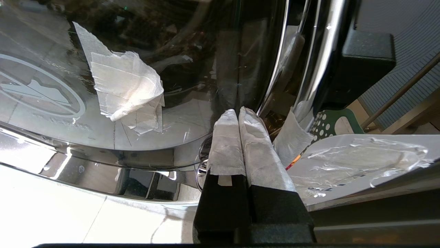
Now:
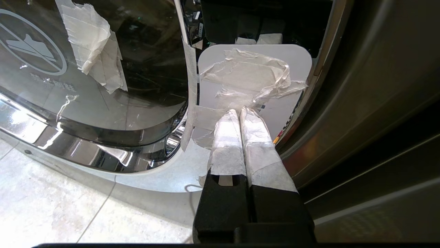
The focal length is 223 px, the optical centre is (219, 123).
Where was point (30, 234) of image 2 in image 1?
out of view
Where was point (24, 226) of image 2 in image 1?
out of view
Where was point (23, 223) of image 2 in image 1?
out of view
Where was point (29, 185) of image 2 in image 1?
out of view
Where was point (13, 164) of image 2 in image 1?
out of view
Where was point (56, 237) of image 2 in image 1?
out of view
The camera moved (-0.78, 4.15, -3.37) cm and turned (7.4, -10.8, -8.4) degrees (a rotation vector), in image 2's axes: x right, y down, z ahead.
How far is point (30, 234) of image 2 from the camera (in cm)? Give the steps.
Match in image 1: out of view, so can't triangulate
Depth ≈ 57.1 cm
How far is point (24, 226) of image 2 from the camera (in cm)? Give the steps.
Match in image 1: out of view, so can't triangulate
Depth ≈ 58.0 cm
